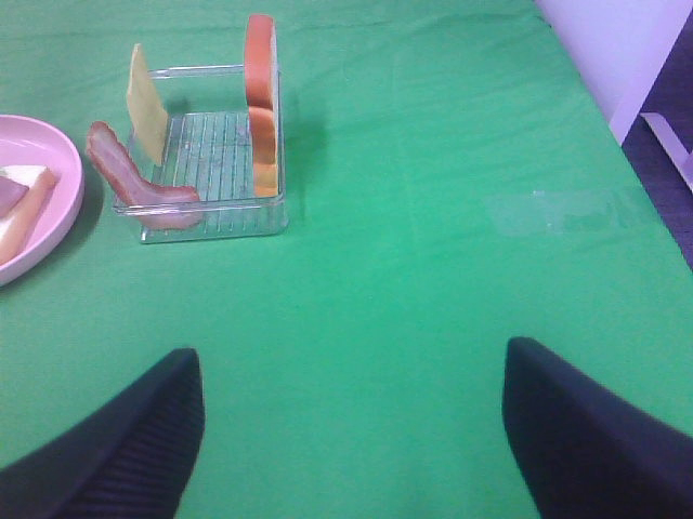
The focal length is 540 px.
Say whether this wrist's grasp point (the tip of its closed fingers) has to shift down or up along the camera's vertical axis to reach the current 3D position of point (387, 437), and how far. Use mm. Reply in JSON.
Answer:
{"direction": "down", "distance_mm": 97}

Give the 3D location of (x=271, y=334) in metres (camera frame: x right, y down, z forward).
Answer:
(-0.056, 0.070, 0.401)

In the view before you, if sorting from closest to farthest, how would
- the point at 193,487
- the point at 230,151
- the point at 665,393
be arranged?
the point at 193,487
the point at 665,393
the point at 230,151

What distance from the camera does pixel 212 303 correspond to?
1.373ft

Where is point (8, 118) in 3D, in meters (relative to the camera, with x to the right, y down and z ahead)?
(-0.316, -0.114, 0.510)

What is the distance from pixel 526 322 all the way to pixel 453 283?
0.06m

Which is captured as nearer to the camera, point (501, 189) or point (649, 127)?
point (501, 189)

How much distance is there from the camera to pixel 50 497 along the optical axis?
0.214 ft

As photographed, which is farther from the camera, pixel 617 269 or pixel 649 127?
pixel 649 127

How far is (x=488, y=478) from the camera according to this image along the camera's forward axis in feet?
1.11

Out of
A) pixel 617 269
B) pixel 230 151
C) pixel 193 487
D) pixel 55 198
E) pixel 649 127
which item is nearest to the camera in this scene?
pixel 193 487

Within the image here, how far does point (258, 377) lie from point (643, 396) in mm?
264

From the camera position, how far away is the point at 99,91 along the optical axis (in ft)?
1.93

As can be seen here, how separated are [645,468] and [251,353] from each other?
0.34m

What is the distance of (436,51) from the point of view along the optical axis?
645mm

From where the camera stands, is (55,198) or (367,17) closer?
(55,198)

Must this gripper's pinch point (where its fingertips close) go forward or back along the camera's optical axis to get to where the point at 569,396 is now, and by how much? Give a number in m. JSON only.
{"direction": "back", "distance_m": 0.029}

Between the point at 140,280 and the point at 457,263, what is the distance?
0.26m

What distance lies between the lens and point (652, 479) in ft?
0.22

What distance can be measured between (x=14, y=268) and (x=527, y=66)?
0.55 metres

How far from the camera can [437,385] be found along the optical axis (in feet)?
1.24

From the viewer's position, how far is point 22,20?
2.236ft

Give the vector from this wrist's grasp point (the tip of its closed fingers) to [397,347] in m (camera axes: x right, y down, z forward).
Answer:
(0.037, 0.047, 0.275)

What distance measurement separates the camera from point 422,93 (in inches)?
23.31

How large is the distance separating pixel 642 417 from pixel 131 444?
0.258 feet

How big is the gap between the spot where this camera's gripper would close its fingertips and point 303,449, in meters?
0.25

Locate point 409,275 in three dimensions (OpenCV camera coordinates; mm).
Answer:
(51, 28, 437)
